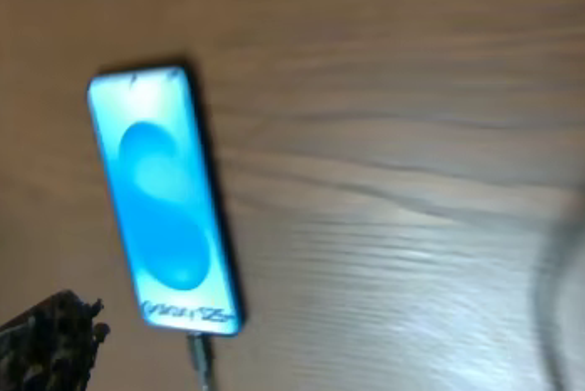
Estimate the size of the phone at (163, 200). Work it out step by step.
Actual span ~ 15.7 cm
Edges: (137, 70), (191, 331)
Span in pixels = sqrt((191 - 137)**2 + (331 - 70)**2) = 267 px
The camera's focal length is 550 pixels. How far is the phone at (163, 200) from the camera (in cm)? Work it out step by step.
Distance = focal length * actual span / span in pixels = 550 * 15.7 / 267 = 32.3 cm
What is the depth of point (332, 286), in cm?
29.1
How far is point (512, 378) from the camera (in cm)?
26.4
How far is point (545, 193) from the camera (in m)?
0.238
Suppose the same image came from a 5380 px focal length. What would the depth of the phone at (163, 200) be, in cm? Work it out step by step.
Distance = focal length * actual span / span in pixels = 5380 * 15.7 / 267 = 316.4 cm
